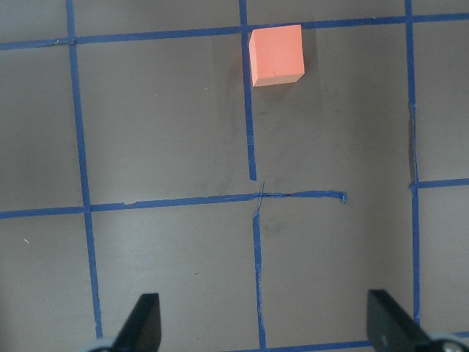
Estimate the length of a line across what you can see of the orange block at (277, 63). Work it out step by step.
Physical span: about 7.0 cm
Opposite edges: (274, 27), (279, 83)
Apparent span = sqrt((279 - 274)^2 + (83 - 27)^2) = 56 px
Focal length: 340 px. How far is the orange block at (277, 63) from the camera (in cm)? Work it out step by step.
Distance = focal length * physical span / apparent span = 340 * 7.0 / 56 = 42.5 cm
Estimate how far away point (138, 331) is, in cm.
11.6
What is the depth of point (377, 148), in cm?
49.8
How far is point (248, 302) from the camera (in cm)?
51.3
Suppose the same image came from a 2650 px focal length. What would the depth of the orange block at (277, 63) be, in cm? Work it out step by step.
Distance = focal length * physical span / apparent span = 2650 * 7.0 / 56 = 331.2 cm
